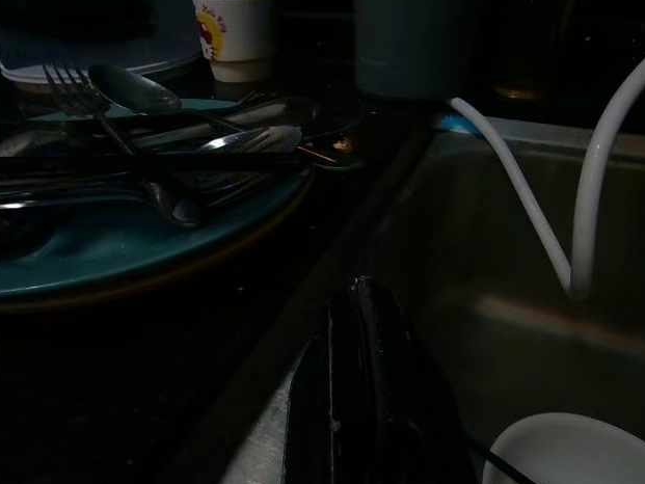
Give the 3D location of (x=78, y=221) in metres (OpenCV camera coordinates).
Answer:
(-0.111, -0.009, 0.189)

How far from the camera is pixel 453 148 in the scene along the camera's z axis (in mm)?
363

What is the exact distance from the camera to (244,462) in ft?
0.468

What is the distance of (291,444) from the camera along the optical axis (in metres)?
0.067

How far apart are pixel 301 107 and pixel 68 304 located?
0.178 m

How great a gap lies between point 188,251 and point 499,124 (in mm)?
323

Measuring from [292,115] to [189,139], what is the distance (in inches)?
2.57

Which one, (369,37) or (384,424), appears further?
(369,37)

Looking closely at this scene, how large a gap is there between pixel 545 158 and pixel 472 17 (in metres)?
0.134

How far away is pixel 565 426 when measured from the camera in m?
0.312

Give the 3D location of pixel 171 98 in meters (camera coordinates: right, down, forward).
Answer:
(-0.097, -0.093, 0.266)

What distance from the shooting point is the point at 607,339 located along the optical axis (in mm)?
397

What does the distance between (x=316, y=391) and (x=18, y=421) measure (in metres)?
0.111

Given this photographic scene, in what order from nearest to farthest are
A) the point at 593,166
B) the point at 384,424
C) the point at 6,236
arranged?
the point at 384,424
the point at 6,236
the point at 593,166

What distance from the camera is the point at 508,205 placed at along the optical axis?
36.8 cm

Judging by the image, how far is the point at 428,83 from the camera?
1.182 feet

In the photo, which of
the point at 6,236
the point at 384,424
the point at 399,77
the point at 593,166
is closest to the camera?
the point at 384,424

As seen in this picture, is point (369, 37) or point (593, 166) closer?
point (593, 166)

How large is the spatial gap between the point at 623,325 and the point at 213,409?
413 mm

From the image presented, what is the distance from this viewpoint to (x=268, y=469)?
0.460 ft

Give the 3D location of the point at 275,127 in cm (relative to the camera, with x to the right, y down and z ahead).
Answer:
(-2.2, -5.5, 19.7)

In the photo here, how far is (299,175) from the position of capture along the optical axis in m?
0.196

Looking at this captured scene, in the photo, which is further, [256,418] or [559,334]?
[559,334]
